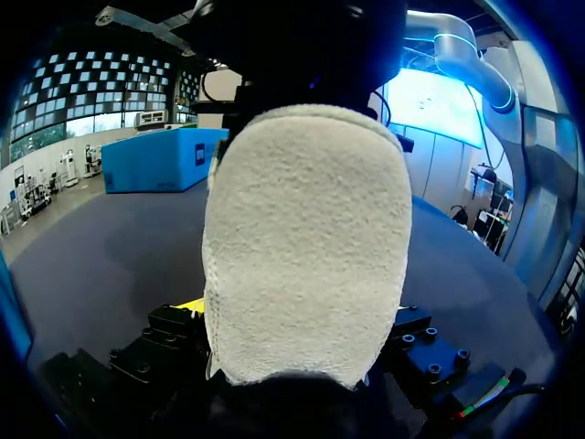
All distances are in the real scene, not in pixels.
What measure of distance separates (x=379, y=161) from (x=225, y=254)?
44 mm

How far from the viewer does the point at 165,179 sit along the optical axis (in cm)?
35.8

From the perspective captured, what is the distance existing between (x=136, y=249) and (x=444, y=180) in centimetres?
291.1

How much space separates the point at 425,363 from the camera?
38 millimetres

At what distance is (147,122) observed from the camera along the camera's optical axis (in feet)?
7.953

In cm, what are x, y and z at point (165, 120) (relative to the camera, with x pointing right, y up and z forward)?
(-236.4, 196.7, 270.7)

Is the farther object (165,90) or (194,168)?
(165,90)

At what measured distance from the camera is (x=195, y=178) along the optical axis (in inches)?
16.94

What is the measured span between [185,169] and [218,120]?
7.780ft

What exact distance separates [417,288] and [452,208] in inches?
111.97

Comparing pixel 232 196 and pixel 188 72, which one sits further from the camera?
pixel 188 72

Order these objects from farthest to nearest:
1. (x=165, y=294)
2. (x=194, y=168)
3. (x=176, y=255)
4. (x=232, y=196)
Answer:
1. (x=194, y=168)
2. (x=176, y=255)
3. (x=165, y=294)
4. (x=232, y=196)

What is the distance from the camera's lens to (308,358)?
0.044 meters

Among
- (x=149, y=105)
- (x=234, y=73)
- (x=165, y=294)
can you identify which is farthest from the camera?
(x=149, y=105)

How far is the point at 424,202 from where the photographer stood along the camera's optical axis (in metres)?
0.452

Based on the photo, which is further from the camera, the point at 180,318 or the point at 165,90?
the point at 165,90

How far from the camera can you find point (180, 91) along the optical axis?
4.043 m

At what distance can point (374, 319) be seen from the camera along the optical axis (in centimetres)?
4.5

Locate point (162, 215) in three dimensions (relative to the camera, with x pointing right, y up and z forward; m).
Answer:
(-0.209, 0.014, 0.265)

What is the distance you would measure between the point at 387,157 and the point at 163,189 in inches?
17.98

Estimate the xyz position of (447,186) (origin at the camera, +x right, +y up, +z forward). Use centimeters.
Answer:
(212.5, 51.6, 194.9)

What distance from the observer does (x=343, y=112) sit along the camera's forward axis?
0.137 ft

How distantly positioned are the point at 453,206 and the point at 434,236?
105.23 inches
